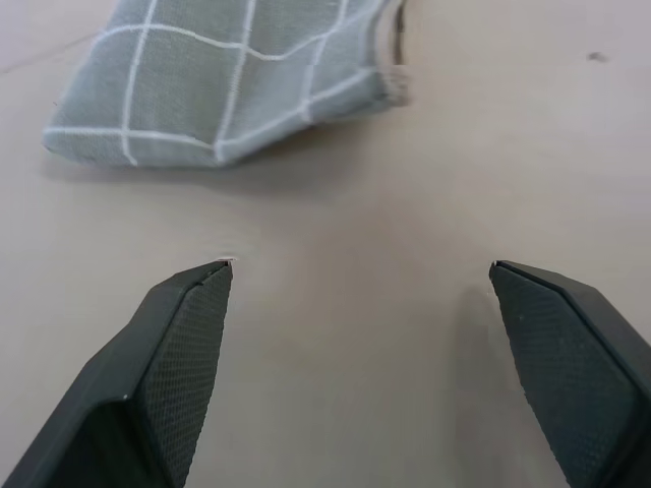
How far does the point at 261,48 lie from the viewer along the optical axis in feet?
0.454

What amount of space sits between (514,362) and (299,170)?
8.2 cm

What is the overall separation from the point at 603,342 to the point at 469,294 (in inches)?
1.62

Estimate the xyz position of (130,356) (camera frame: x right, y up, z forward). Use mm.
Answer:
(-29, -17, 60)

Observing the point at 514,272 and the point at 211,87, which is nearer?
the point at 514,272

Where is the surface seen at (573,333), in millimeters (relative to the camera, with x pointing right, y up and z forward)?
(43, -15, 68)

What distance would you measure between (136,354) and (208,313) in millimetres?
21

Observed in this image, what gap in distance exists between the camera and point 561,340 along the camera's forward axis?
0.071 metres

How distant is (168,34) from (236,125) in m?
0.044

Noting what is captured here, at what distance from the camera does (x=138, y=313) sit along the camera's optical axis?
70 millimetres

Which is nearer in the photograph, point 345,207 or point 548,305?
point 548,305

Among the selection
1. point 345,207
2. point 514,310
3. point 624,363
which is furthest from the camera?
point 345,207

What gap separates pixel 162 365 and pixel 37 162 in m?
0.114

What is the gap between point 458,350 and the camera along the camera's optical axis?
9.6 cm

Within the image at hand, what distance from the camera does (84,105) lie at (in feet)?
0.436

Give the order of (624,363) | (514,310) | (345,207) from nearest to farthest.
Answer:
(624,363) → (514,310) → (345,207)

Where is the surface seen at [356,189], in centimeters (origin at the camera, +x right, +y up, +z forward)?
(1.0, 1.7, 12.1)

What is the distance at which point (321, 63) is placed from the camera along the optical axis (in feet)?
0.364

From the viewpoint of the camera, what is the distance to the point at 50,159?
0.137m

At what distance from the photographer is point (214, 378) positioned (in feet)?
0.262

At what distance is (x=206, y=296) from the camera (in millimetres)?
81

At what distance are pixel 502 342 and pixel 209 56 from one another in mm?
127

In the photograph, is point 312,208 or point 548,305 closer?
point 548,305
